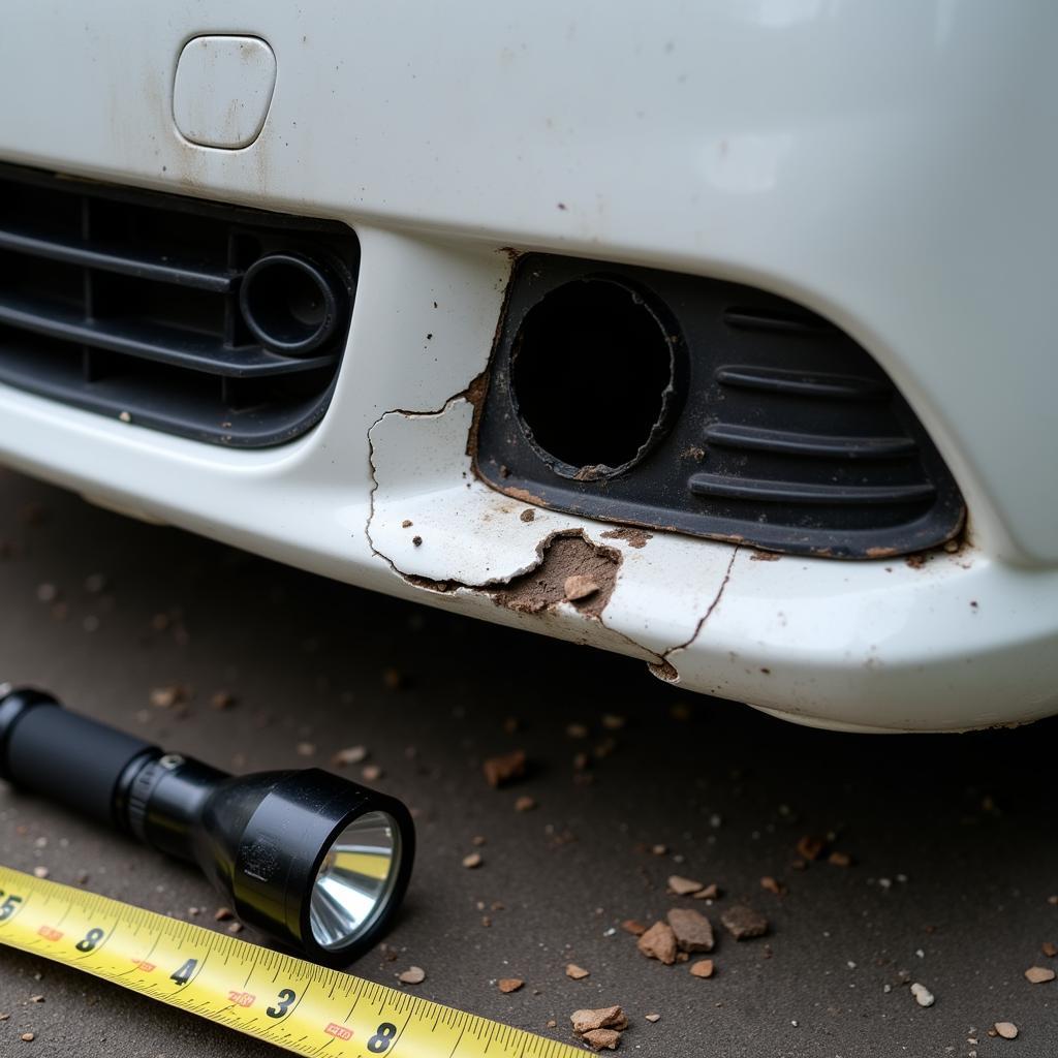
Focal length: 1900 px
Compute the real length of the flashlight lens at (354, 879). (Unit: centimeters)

I make the flashlight lens at (354, 879) about 5.6 cm.

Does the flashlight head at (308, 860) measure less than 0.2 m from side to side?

yes

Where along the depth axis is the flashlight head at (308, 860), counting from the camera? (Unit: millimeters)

Approximately 682 mm.

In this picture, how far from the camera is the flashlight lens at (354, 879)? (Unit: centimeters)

72.5 cm or so.

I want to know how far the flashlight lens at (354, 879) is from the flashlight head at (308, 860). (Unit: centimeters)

Around 4.7 cm.

